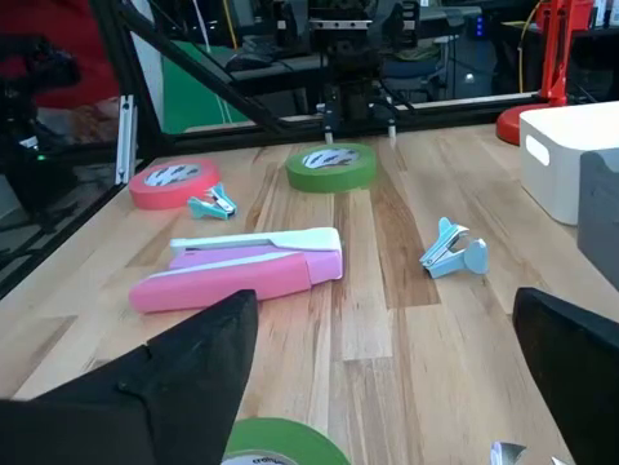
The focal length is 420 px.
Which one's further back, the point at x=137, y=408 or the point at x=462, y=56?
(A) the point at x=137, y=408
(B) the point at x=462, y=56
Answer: B
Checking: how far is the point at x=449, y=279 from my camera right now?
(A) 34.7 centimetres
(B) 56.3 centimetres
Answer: A
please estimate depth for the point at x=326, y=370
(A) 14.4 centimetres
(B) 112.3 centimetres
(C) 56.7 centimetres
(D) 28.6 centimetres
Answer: D
